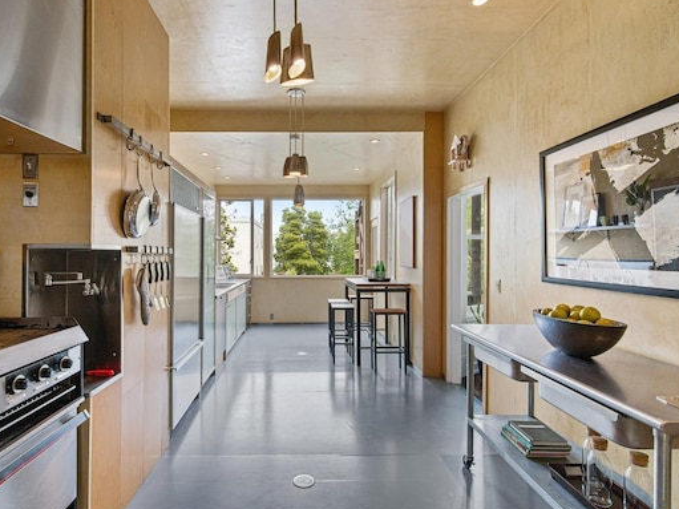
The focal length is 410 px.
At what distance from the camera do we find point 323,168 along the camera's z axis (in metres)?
6.81

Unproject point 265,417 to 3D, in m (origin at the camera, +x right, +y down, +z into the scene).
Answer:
(-0.64, 1.40, 3.46)

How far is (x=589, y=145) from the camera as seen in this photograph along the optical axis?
2.38 meters

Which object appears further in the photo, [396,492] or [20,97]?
[396,492]

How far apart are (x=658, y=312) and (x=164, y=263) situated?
269 cm

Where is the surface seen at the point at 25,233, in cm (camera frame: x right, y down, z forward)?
(-138, -9, 170)

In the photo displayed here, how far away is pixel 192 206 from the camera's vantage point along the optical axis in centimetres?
345

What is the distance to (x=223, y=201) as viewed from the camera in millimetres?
8301

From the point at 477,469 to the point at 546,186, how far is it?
6.19 ft

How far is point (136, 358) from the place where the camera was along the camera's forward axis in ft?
7.32

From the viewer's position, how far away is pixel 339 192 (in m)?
8.49

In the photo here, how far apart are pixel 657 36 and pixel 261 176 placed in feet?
20.3

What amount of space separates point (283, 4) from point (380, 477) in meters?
3.06

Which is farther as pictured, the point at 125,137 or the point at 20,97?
the point at 125,137

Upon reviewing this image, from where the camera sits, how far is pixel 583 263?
2402mm

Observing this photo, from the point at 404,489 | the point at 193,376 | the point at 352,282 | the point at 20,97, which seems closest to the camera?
the point at 20,97

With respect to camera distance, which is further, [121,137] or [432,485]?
[432,485]

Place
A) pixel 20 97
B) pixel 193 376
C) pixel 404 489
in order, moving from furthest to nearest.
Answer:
pixel 193 376, pixel 404 489, pixel 20 97

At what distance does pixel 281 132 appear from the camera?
4670 millimetres

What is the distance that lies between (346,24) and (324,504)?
3066 millimetres

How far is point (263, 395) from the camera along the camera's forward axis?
403cm

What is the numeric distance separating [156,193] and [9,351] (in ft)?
4.80

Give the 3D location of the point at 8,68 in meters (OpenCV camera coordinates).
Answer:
(-1.12, -0.63, 1.30)
